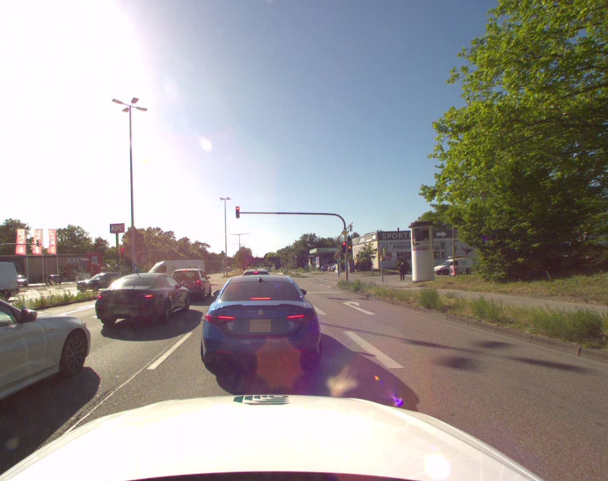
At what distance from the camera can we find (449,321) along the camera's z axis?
10020mm

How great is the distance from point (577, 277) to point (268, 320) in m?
13.0

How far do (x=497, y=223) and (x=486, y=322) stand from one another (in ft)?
27.7

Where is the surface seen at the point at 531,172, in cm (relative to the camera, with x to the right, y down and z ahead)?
(853, -251, 1462)

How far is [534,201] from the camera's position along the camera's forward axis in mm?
15433

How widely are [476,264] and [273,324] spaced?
1641cm

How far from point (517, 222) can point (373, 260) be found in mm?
44960

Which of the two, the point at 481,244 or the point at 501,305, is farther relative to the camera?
the point at 481,244

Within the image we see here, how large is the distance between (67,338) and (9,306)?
1.01m

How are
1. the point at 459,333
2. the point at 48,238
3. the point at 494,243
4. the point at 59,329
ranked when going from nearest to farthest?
the point at 59,329
the point at 459,333
the point at 494,243
the point at 48,238

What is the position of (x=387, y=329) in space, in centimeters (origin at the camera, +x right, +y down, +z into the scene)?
(197, 219, 855)

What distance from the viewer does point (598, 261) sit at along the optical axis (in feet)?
47.1

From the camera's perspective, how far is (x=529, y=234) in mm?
14952

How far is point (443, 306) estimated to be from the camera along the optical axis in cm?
1109

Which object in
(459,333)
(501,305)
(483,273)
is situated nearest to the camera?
(459,333)

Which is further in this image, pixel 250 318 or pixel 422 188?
pixel 422 188

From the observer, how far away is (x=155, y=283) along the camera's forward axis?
894 cm

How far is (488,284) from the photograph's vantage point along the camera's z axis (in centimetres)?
1664

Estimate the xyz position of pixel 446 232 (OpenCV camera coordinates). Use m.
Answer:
(22.35, -1.04, 58.92)

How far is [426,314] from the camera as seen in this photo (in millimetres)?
11404

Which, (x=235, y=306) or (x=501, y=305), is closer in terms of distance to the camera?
(x=235, y=306)

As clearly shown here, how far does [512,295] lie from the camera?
1398cm

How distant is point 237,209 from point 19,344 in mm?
21380
